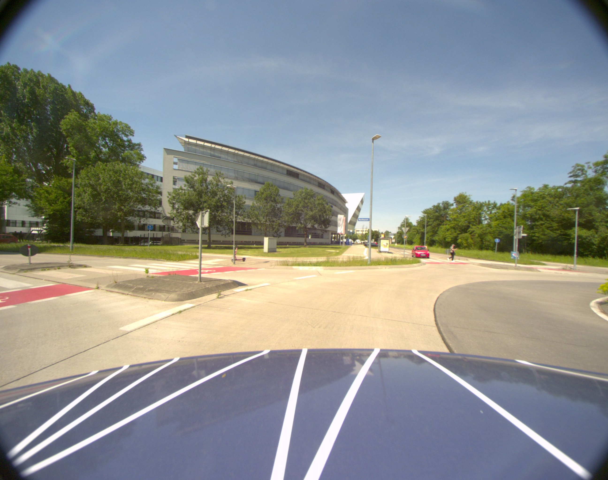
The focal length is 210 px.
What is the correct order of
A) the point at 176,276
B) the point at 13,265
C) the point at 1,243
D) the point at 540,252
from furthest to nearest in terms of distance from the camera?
the point at 540,252 → the point at 1,243 → the point at 13,265 → the point at 176,276

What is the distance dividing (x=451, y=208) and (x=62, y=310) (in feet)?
302

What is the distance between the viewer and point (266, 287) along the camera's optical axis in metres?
7.86

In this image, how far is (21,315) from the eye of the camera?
15.6 feet

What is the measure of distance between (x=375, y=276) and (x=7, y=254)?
1206 inches

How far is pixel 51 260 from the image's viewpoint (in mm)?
15270

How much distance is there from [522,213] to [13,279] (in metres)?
54.1

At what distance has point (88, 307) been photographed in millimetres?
5253

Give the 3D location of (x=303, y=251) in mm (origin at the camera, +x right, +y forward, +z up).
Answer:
(-247, 25459, -1130)

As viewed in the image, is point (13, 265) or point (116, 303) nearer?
point (116, 303)

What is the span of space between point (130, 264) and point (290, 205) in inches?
1144

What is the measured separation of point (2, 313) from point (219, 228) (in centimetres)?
2923

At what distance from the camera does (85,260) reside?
1598 cm

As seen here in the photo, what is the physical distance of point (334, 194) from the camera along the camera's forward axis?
70513 mm

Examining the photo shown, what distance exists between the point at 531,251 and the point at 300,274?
1796 inches

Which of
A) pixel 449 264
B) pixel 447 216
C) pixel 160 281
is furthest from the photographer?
pixel 447 216

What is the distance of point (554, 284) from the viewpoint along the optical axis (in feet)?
33.5

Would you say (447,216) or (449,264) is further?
(447,216)

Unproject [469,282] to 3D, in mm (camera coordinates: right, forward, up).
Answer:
(7727, 10048, -1894)

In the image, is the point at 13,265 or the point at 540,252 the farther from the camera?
the point at 540,252

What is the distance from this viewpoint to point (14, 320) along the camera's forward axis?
14.5ft

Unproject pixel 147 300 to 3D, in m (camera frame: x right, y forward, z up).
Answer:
(-4.13, 5.60, -1.52)

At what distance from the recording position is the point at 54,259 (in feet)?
50.8
